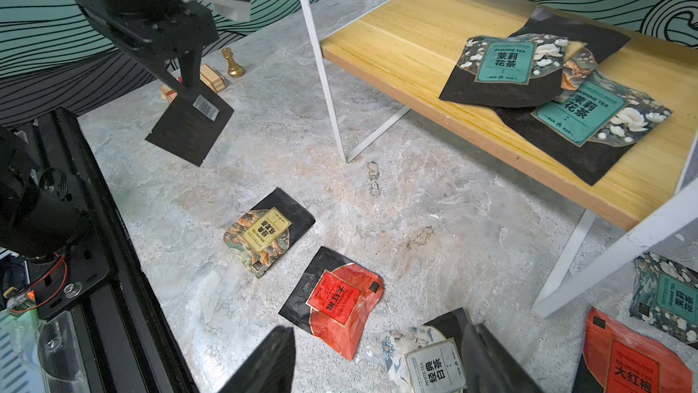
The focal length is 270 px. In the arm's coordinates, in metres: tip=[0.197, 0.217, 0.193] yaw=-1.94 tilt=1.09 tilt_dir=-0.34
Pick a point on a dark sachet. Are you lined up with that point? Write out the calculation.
Dark sachet: at (278, 221)
Going straight down, the gripper lands at: (386, 373)
Offset right in the image ≈ -0.129 m
Offset up in the image ≈ 0.146 m
Image right, in the arm's axes = (cos(yaw), sin(yaw)) = (cos(-1.94), sin(-1.94)) = (-0.361, -0.933)
Image up, in the arm's axes = (-sin(yaw), cos(yaw)) = (0.933, -0.361)
Move = offset right × image right + offset up × image up = -0.129 × (-0.361, -0.933) + 0.146 × (0.933, -0.361) = (0.183, 0.068) m
Target = tip + move = (0.197, 0.217) + (0.183, 0.068) = (0.380, 0.285) m
Length of the move = √(0.183² + 0.068²) = 0.195 m
Lined up (within 0.02 m)? 0.195 ≥ 0.02, so no
